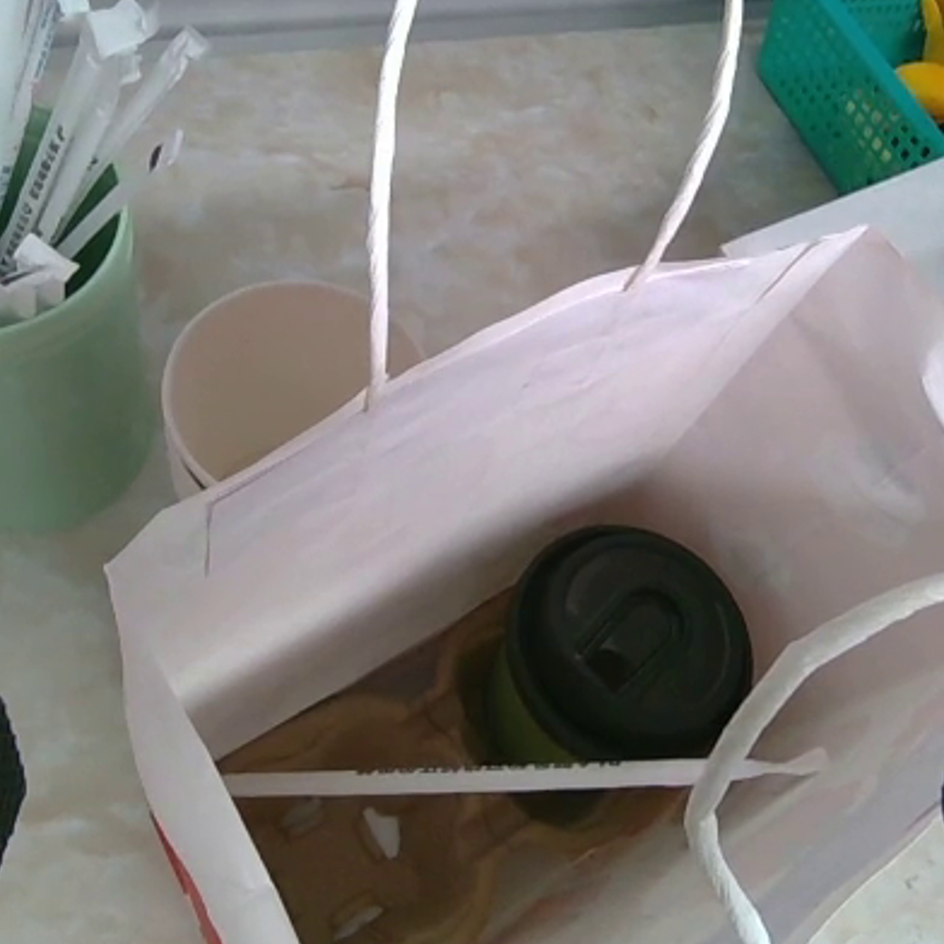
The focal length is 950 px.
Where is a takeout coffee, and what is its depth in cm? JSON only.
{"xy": [634, 641], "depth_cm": 32.1}
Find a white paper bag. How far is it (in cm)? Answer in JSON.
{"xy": [446, 446], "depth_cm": 23.5}
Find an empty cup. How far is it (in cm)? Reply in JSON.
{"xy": [263, 369], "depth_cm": 35.0}
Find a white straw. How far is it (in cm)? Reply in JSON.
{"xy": [446, 781], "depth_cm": 37.5}
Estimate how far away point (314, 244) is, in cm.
53.0
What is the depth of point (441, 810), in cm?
37.8
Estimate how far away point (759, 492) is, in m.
0.320
